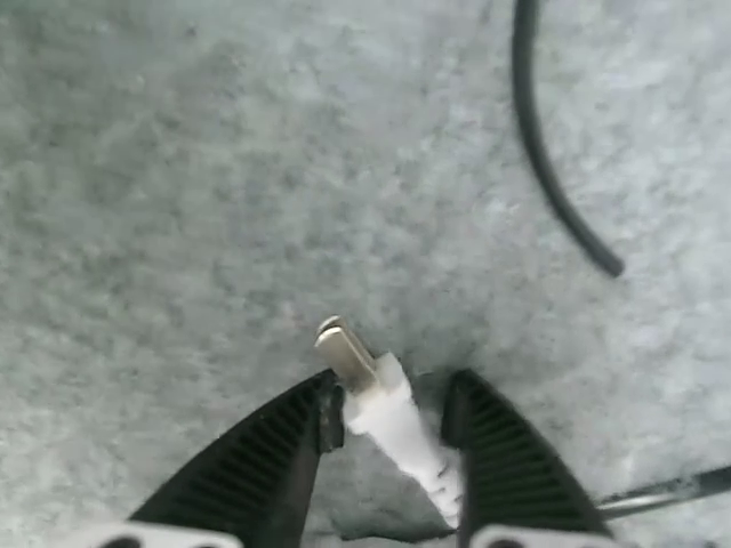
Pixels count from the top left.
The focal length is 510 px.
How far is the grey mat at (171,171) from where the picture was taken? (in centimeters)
The grey mat at (171,171) sits about 10.7 centimeters away.
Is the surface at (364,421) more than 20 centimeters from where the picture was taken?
no
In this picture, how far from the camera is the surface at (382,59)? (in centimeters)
Approximately 9.7 centimeters.
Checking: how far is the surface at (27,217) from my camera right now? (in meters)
Looks like 0.113 meters.
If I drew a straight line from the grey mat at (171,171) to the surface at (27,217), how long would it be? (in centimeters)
Close to 3.5 centimeters.
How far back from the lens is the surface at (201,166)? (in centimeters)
The surface at (201,166) sits about 10.7 centimeters away.
